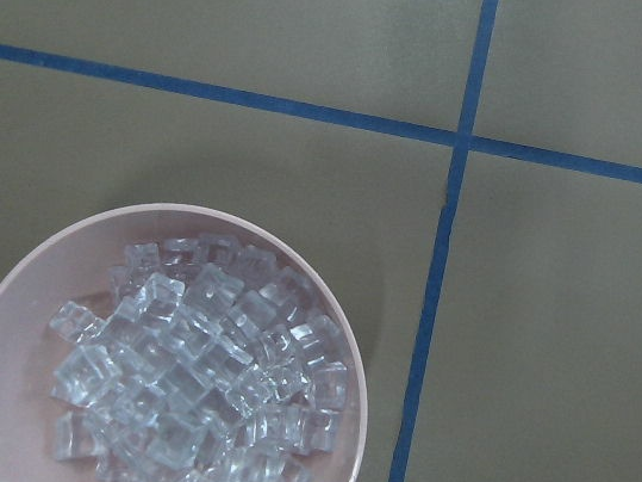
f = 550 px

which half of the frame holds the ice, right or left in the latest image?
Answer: Left.
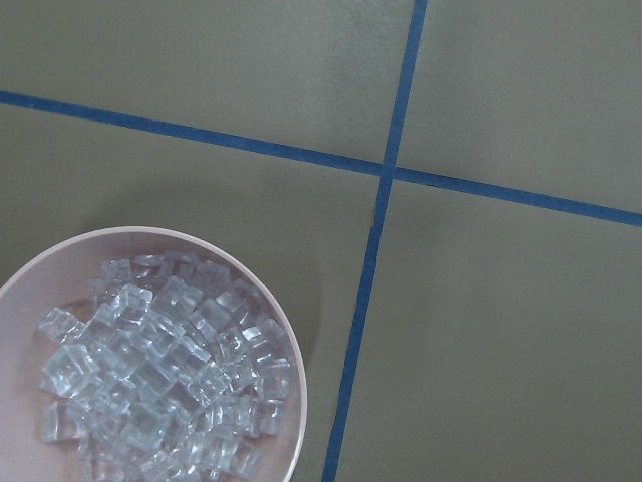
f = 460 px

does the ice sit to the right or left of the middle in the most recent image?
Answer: Left.
